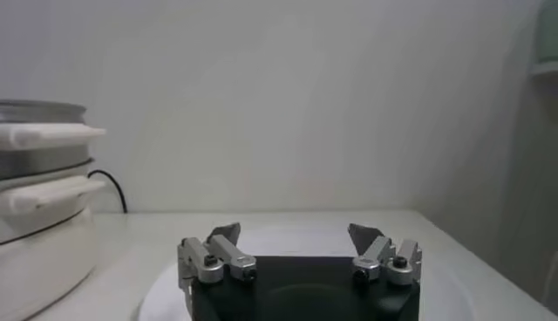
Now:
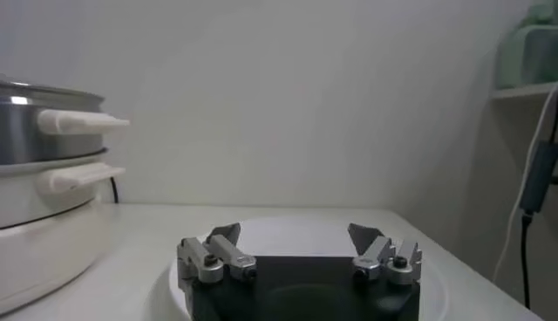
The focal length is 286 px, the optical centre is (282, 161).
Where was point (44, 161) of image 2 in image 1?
[5, 180]
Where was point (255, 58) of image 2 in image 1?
[254, 53]
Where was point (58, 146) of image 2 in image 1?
[22, 163]
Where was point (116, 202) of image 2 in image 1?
[123, 212]
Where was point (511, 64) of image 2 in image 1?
[556, 33]
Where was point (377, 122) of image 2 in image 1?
[394, 114]
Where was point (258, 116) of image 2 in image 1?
[262, 115]
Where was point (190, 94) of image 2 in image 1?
[190, 97]
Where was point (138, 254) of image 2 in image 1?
[130, 270]
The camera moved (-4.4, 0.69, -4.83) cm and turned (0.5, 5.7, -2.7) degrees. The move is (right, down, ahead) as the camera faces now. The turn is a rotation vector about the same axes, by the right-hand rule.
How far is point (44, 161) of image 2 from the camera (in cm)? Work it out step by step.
In image 1: (5, 180)
Lens distortion: small
With the camera's turn undone = (5, 180) rotated by (-0.5, -5.7, 2.7) degrees = (-57, 170)
Parallax in x = -57 - 44 = -101 px
Pixels from centre = -57 - 282 = -339 px
Depth = (focal length · move right - pixels from centre · move ahead) / parallax = (286 · (-4.4) - (-339) · (-4.83)) / (-101) = (-1258.4 - 1637.37) / (-101) = -2895.77 / (-101) = 28.7 cm
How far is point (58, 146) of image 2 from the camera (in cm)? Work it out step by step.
In image 1: (22, 163)
Lens distortion: small
With the camera's turn undone = (22, 163) rotated by (-0.5, -5.7, 2.7) degrees = (-35, 152)
Parallax in x = -35 - 58 = -93 px
Pixels from centre = -35 - 282 = -317 px
Depth = (focal length · move right - pixels from centre · move ahead) / parallax = (286 · (-4.4) - (-317) · (-4.83)) / (-93) = (-1258.4 - 1531.11) / (-93) = -2789.51 / (-93) = 30.0 cm
